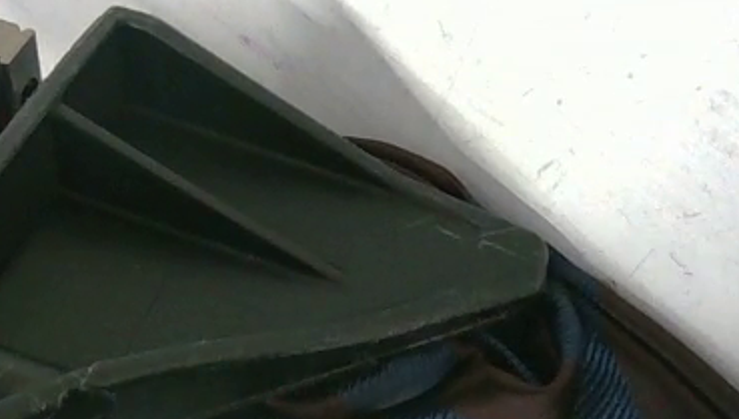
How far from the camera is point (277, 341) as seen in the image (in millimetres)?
119

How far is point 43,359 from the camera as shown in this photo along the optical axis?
0.112 metres

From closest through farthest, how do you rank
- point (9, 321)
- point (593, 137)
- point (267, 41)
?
point (9, 321) < point (593, 137) < point (267, 41)

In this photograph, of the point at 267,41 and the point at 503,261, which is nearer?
the point at 503,261

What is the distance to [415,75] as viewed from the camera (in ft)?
0.509

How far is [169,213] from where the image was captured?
13.0 cm

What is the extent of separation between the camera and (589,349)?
5.92 inches

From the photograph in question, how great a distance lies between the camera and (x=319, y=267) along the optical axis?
13.1cm

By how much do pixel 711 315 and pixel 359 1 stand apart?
0.079 meters

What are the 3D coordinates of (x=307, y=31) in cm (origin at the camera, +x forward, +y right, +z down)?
(16.8, -1.2, -3.3)

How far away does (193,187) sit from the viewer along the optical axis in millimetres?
128

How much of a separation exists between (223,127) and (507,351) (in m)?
0.061

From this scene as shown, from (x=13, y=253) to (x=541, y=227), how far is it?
8.6 cm

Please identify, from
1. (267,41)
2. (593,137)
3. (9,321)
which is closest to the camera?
(9,321)

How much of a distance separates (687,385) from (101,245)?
9.6 centimetres

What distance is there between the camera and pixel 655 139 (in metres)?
0.130

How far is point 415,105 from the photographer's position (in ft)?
0.520

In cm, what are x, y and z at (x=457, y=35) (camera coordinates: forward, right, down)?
(14.5, 1.4, -2.8)

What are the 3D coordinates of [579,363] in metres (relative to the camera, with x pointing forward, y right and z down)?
(0.150, 0.036, 0.027)

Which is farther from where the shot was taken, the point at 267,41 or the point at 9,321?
the point at 267,41

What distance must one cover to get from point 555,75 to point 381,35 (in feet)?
0.113

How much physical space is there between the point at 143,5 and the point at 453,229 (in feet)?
0.326

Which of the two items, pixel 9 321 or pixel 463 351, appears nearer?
pixel 9 321
